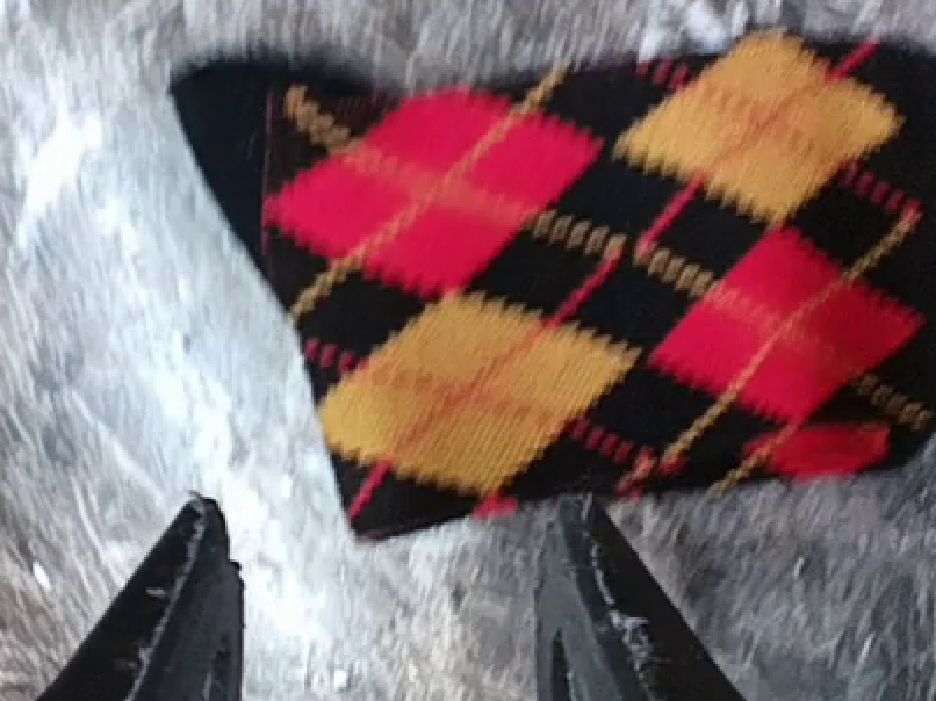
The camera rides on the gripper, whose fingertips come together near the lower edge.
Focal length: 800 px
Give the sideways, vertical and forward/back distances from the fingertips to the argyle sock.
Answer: 1.9 in right / 0.7 in up / 3.1 in forward
